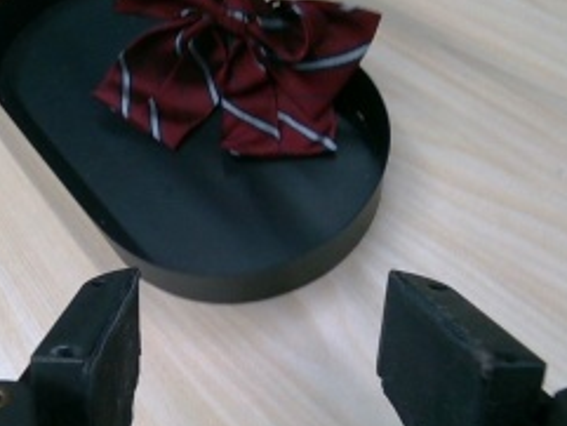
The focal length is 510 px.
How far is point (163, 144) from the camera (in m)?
0.294
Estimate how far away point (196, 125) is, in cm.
29.4
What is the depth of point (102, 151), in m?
0.300
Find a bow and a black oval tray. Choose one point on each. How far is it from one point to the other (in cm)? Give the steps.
Bow: at (248, 55), depth ≈ 26.6 cm
Black oval tray: at (231, 227), depth ≈ 26.1 cm
Offset across the image ≈ 9.0 cm
Depth offset = 26.6 − 26.1 = 0.5 cm
Distance = √(offset across the image² + depth offset²) = √(9.0² + 0.5²) = 9.0 cm
